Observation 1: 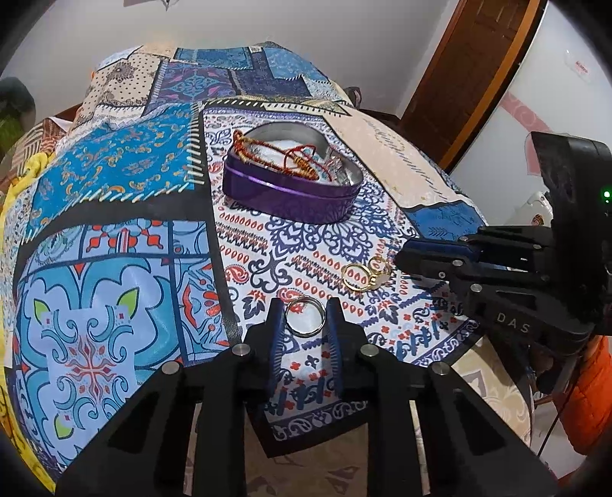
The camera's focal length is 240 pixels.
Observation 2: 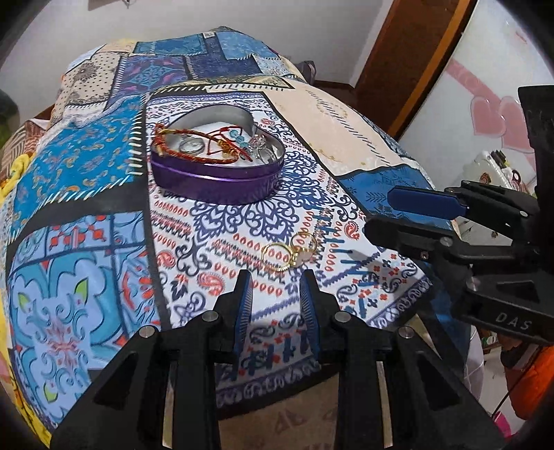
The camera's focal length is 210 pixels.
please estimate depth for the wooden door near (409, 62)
112.1 cm
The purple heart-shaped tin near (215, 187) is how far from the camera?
13.7 cm
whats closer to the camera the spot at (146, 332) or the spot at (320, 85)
the spot at (146, 332)
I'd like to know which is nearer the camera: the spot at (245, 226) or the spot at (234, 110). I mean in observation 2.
the spot at (245, 226)
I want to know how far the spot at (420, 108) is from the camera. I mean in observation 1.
165.5 cm
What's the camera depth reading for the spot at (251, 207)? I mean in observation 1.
16.0 cm
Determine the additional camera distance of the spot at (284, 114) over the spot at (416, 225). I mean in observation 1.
8.2 cm
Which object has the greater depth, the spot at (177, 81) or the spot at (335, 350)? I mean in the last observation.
the spot at (177, 81)
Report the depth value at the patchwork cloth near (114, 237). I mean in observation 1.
11.4 cm
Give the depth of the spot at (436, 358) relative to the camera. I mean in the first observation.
10.9 cm
